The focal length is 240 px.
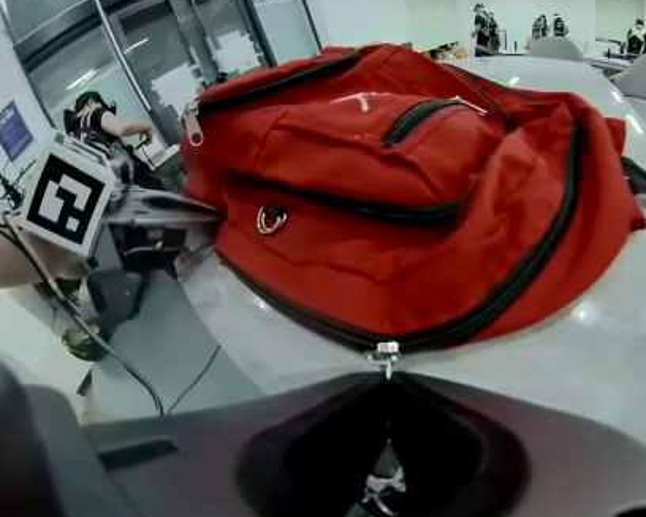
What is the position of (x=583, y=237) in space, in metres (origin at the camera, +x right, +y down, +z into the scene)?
(0.139, -0.012, 0.081)

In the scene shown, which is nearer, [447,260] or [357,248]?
[447,260]

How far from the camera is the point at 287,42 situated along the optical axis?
278.1cm

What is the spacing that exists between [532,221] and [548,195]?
2.6 cm

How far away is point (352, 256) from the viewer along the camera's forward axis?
151mm

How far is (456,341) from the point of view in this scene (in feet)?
0.323

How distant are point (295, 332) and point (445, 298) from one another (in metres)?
0.096

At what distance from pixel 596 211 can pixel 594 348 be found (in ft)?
0.262

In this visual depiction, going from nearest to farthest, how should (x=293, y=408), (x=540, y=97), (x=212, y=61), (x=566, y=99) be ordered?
(x=293, y=408) → (x=566, y=99) → (x=540, y=97) → (x=212, y=61)

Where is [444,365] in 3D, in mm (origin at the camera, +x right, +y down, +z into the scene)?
(57, 53, 101)

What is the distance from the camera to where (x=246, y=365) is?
0.154 m

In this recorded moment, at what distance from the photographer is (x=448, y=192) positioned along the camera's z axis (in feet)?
0.420

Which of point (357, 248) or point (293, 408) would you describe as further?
point (357, 248)

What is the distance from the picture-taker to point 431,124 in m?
0.145

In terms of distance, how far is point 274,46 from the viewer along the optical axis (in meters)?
2.730

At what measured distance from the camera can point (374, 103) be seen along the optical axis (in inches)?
6.53

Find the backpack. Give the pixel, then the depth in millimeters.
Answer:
(395, 167), 140 millimeters

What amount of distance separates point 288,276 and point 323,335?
4.9 cm

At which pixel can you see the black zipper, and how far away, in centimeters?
(540, 248), 8.7 centimeters
